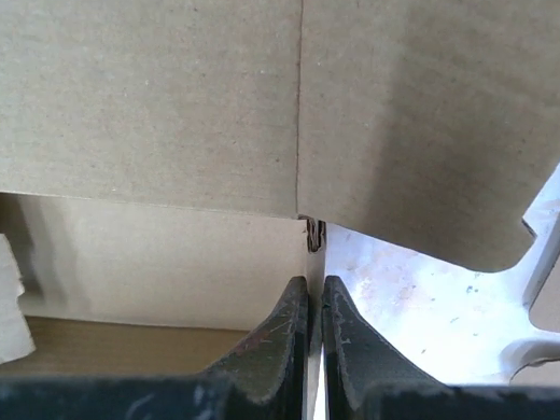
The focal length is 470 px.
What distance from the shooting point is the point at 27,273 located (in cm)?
20.5

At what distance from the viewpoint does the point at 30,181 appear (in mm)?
125

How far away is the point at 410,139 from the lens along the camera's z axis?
0.353ft

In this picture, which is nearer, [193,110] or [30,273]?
[193,110]

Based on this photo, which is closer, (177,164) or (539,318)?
(177,164)

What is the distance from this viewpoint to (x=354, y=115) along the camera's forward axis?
0.352ft

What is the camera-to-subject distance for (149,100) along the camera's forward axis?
11.1cm

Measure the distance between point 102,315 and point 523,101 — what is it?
18.8 cm

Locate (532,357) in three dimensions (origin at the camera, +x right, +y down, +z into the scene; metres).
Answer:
(0.112, 0.066, 0.194)

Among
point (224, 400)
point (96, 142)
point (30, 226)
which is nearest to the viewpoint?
point (224, 400)

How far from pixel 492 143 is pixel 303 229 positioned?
3.38 inches

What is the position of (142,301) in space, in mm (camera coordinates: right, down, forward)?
(-58, 39, 206)

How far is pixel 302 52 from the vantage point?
0.102 meters

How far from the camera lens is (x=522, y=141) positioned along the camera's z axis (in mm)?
102

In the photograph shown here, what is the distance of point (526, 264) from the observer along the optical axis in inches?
6.67

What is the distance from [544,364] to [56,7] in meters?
0.211

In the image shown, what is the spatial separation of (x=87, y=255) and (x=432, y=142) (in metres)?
0.148

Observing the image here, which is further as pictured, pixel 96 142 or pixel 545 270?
pixel 545 270

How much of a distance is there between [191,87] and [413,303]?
0.422 feet

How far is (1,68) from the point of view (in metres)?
0.111

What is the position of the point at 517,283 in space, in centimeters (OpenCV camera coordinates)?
(9.4, 2.9, 17.4)

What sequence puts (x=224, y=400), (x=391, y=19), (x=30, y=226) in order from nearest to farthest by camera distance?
(x=224, y=400) → (x=391, y=19) → (x=30, y=226)

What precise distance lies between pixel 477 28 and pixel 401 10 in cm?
1.6
